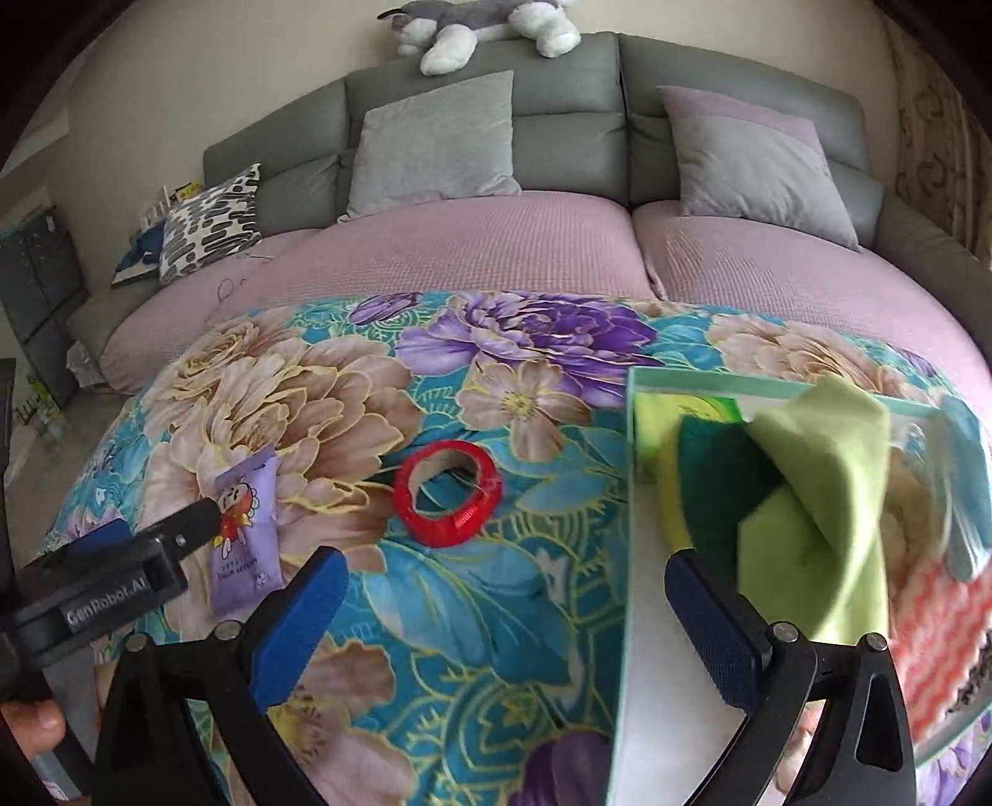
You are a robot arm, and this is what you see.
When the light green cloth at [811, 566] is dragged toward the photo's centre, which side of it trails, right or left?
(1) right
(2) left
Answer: (1) right
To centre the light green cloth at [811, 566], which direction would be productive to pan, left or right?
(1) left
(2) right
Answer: (2) right
